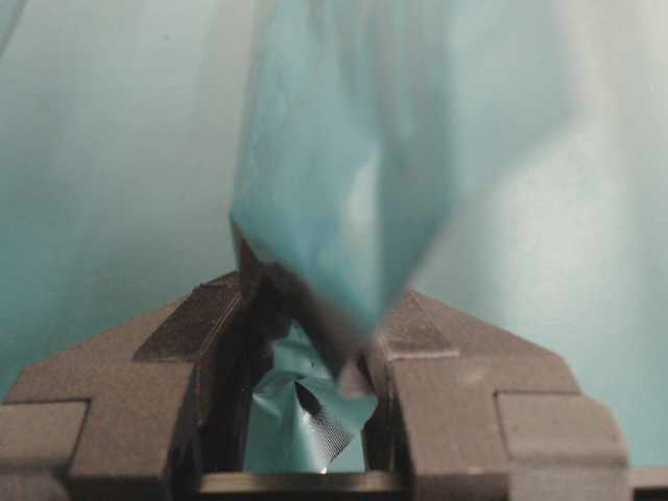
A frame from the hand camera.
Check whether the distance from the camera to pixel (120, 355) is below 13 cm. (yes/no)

yes

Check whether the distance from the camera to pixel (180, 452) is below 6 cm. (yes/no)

no

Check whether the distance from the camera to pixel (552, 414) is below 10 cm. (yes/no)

yes

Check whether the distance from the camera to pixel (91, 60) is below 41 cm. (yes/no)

yes

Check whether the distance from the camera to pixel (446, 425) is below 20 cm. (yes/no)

yes

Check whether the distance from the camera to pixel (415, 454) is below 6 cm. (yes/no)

no

